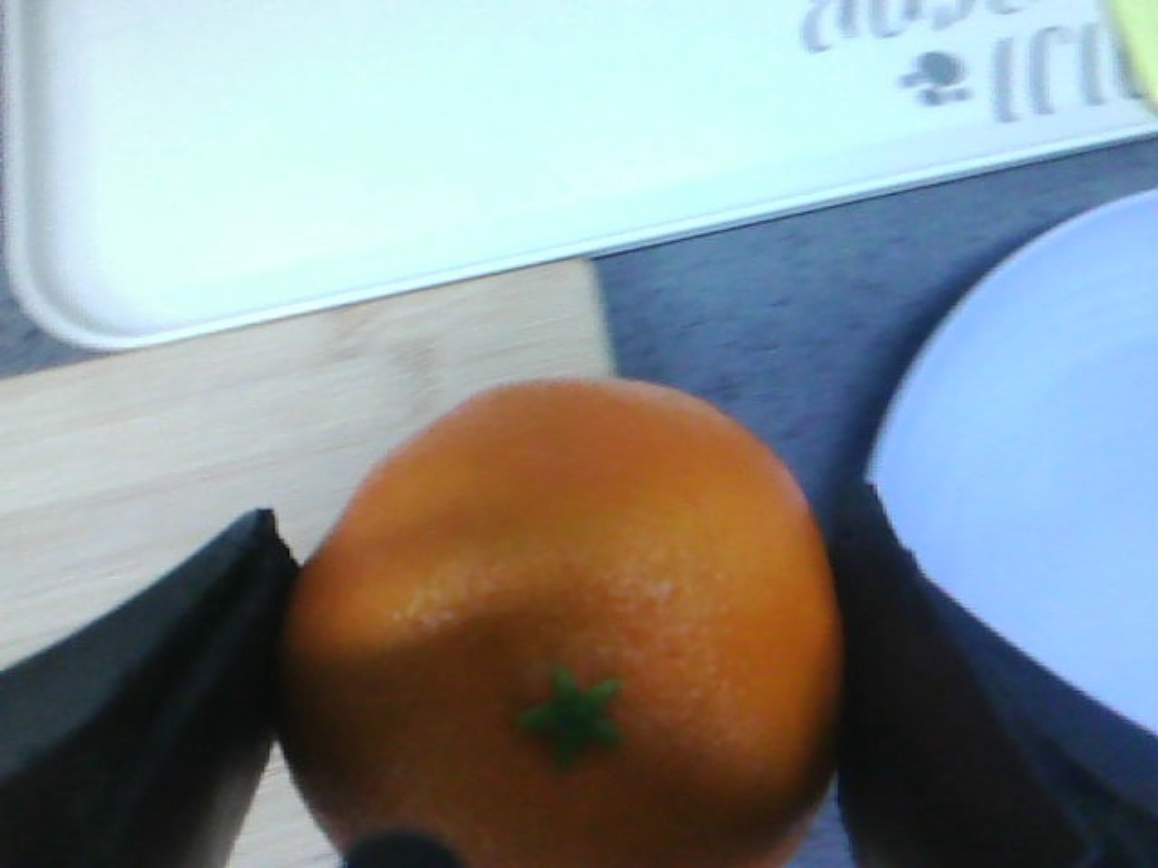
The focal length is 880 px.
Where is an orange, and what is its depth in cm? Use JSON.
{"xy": [561, 651], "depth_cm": 8.6}
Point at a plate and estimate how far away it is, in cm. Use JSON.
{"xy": [1015, 462], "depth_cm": 24.8}
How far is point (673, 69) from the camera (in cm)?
27.5
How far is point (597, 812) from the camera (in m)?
0.084
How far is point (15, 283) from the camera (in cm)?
24.7
